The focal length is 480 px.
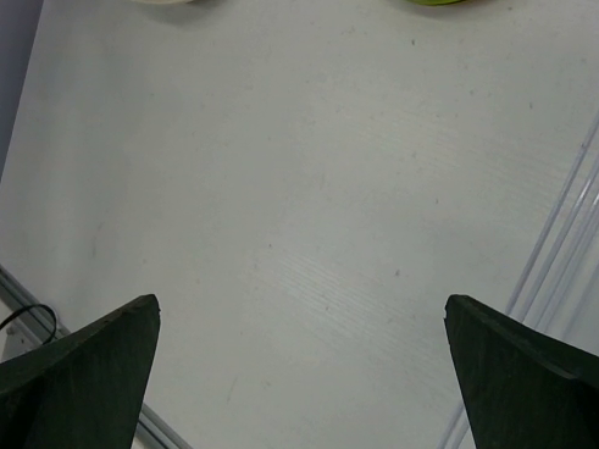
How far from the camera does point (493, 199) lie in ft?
1.13

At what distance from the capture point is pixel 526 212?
0.33m

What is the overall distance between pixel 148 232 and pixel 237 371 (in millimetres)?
191

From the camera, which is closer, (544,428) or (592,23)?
(544,428)

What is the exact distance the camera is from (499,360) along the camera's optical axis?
0.11 m

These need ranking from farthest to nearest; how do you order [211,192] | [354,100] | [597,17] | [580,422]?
1. [211,192]
2. [354,100]
3. [597,17]
4. [580,422]

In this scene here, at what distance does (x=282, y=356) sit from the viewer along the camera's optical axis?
0.44 meters

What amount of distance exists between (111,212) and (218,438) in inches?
11.49

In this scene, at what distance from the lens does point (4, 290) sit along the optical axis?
0.71m

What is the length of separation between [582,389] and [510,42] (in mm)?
327

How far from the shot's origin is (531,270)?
32.8 centimetres

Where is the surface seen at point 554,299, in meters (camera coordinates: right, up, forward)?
(0.173, -0.051, 0.320)

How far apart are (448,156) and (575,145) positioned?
0.279 feet

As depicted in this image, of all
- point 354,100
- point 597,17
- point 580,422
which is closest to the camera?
point 580,422

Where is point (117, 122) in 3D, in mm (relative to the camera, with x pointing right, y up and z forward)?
(-220, 123, 583)

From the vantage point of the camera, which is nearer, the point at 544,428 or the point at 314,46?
the point at 544,428

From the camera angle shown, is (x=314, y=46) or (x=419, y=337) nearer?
(x=419, y=337)

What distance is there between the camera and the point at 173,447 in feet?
1.68

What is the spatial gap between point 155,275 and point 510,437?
1.578ft

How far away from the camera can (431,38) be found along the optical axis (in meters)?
0.37

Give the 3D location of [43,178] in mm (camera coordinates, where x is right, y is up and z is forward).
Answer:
(-357, 64, 670)

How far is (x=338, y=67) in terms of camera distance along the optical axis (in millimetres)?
418

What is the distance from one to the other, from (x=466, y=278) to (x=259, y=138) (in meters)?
0.23
